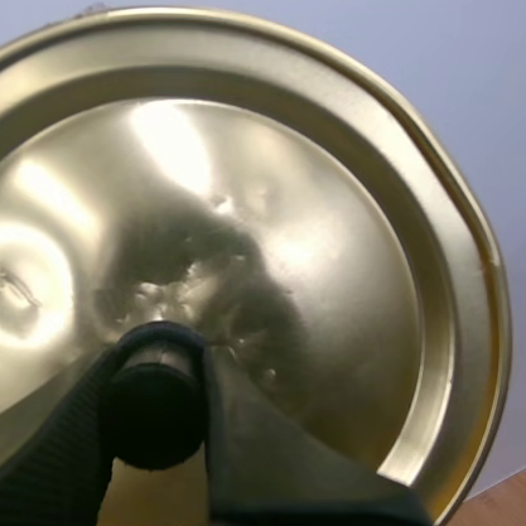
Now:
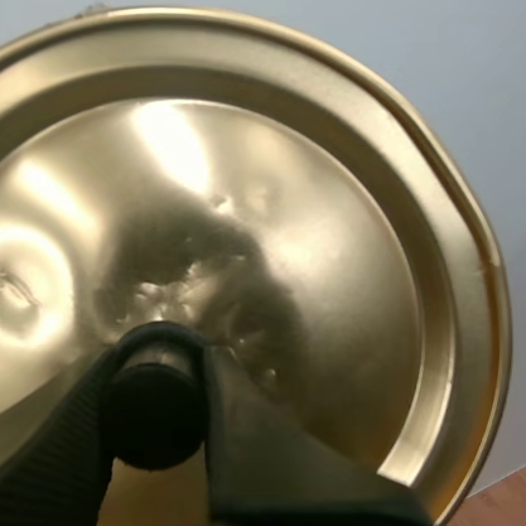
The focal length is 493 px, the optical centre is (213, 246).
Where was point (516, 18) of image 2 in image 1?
[518, 18]
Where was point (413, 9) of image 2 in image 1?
[413, 9]
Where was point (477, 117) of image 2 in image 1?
[478, 118]
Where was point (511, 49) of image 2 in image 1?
[512, 49]
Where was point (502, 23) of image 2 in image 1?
[504, 23]
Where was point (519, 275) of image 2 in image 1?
[520, 276]
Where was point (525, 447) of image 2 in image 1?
out of view
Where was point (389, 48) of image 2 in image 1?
[389, 48]
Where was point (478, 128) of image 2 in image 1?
[479, 128]
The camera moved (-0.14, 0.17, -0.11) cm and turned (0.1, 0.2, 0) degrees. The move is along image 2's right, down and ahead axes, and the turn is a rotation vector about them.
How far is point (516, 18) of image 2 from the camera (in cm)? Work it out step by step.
In image 1: (518, 18)
Lens distortion: small
With the camera's turn undone = (518, 18) rotated by (-0.1, -0.2, 0) degrees = (515, 20)
Disparity in y = 20 - 18 = 2 px, too small to triangulate
Estimated depth ≈ 36.0 cm
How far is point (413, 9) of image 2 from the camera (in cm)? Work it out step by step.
In image 1: (413, 9)
Lens distortion: small
With the camera's turn undone = (413, 9) rotated by (-0.1, -0.2, 0) degrees = (411, 10)
Disparity in x = 411 - 413 = -2 px, too small to triangulate
Estimated depth ≈ 34.2 cm
